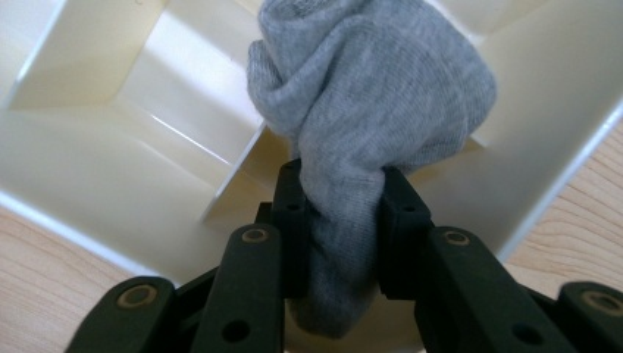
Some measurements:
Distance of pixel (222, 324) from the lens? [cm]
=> Looks like 4.8 cm.
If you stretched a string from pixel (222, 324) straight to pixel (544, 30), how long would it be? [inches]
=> The distance is about 4.8 in.
